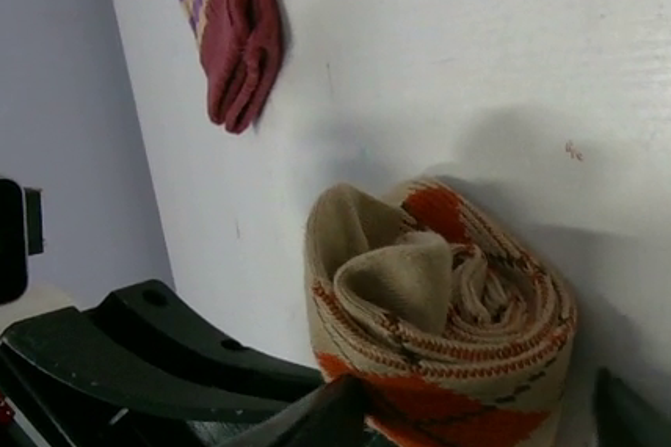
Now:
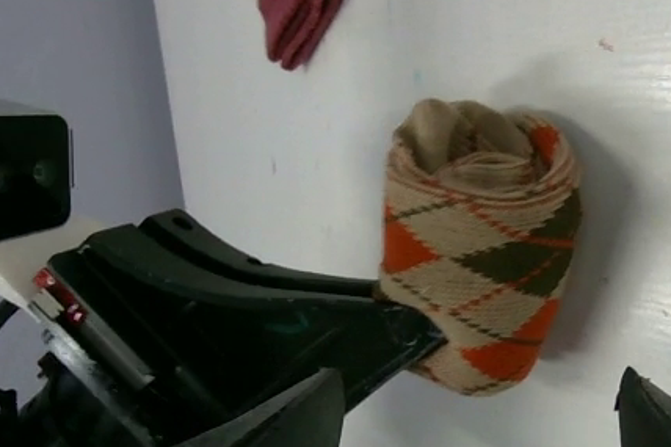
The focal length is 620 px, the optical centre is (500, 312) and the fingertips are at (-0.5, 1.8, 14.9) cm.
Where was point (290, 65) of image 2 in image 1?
[236, 128]
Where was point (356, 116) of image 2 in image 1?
[309, 189]
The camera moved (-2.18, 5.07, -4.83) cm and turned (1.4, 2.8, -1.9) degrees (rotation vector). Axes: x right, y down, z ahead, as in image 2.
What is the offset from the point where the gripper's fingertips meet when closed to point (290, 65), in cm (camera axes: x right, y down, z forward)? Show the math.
Match in image 1: (236, 128)
Lens distortion: small
With the camera's turn undone = (236, 128) rotated by (-1.4, -2.8, 1.9) degrees = (208, 131)
Disparity in x = 208 - 290 = -82 px
Pixels from centre = 208 - 500 = -292 px
Depth = (focal length * move right - pixels from centre * move ahead) / disparity = (620 * (-2.18) - (-292) * (-4.83)) / (-82) = (-1351.6 - 1410.36) / (-82) = -2761.96 / (-82) = 33.7 cm
Right of the camera ≈ -11.5 cm
Down from the camera ≈ -13.6 cm
From the fingertips = (right, down, depth) - fingertips = (-11.5, -13.6, 33.7) - (-0.5, 1.8, 14.9) = (-11.0, -15.4, 18.8) cm
Would the fingertips close on that exact spot? no
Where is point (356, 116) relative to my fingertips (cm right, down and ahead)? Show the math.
Match in image 1: (309, 189)
Lens distortion: small
With the camera's turn undone = (309, 189) rotated by (-1.4, -2.8, 1.9) degrees = (280, 196)
Disparity in y = 196 - 116 = 80 px
Pixels from centre = 196 - 312 = -116 px
Depth = (focal length * move down - pixels from centre * move ahead) / disparity = (620 * 5.07 - (-116) * (-4.83)) / 80 = (3143.4 - 560.28) / 80 = 2583.12 / 80 = 32.3 cm
Right of the camera = (x - centre x) * depth / focal length = (356 - 500) * 32.3 / 620 = -7.5 cm
Down from the camera = (y - centre y) * depth / focal length = (116 - 312) * 32.3 / 620 = -10.2 cm
From the fingertips = (right, down, depth) - fingertips = (-7.5, -10.2, 32.3) - (-0.5, 1.8, 14.9) = (-7.0, -12.0, 17.4) cm
Would the fingertips close on that exact spot? no
